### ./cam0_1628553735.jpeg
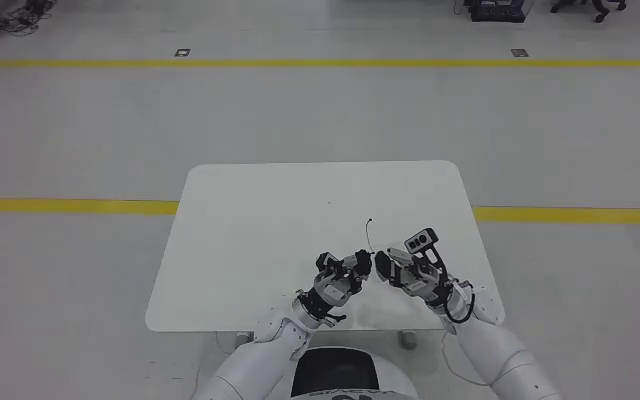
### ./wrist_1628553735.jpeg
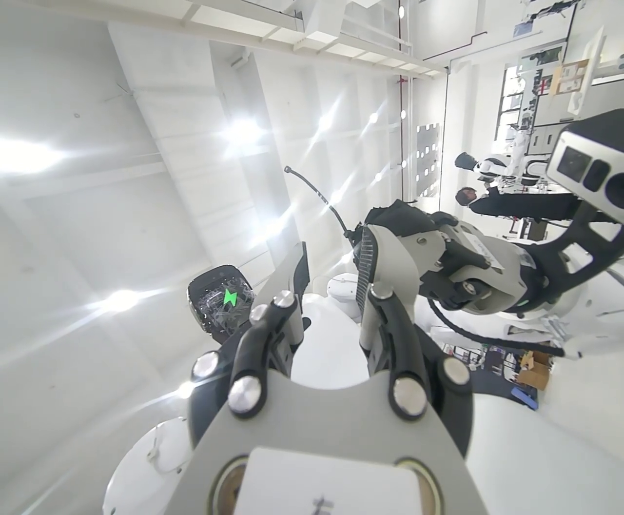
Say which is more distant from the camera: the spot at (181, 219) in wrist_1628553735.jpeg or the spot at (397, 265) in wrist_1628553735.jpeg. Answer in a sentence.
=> Comparing the spot at (181, 219) in wrist_1628553735.jpeg with the spot at (397, 265) in wrist_1628553735.jpeg, the object at greater depth is the spot at (181, 219) in wrist_1628553735.jpeg.
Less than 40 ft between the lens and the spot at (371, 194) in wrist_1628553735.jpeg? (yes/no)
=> yes
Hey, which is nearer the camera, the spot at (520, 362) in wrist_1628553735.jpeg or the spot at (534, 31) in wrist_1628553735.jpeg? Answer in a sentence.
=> Of the spot at (520, 362) in wrist_1628553735.jpeg and the spot at (534, 31) in wrist_1628553735.jpeg, the lower depth value goes to the spot at (520, 362) in wrist_1628553735.jpeg.
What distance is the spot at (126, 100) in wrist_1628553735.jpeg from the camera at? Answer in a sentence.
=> The spot at (126, 100) in wrist_1628553735.jpeg appears at a camera distance of 12.5 ft.
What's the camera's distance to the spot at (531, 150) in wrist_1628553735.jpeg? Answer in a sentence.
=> The spot at (531, 150) in wrist_1628553735.jpeg has a depth from the camera of 8.5 ft.
